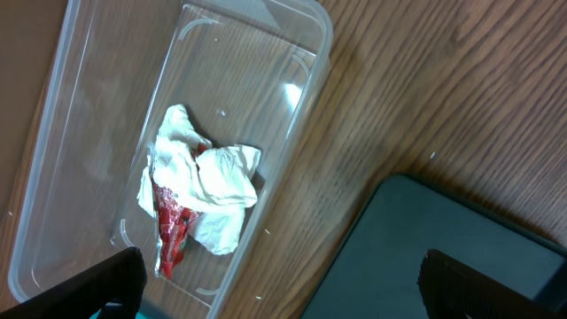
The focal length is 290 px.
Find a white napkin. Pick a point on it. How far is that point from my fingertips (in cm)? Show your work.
Where the fingertips would meet: pixel (280, 263), depth: about 9.5 cm
White napkin: pixel (213, 189), depth: about 26.0 cm
Ahead = object depth - fingertip depth = 26.0 - 9.5 = 16.5 cm
Right of the fingertips: about -6.0 cm
Down from the fingertips: about -0.7 cm
Distance = sqrt(ahead^2 + right^2 + down^2) = sqrt(16.5^2 + (-6.0)^2 + (-0.7)^2) = 17.6 cm
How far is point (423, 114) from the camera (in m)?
0.237
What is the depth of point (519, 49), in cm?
21.3
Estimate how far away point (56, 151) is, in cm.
23.9
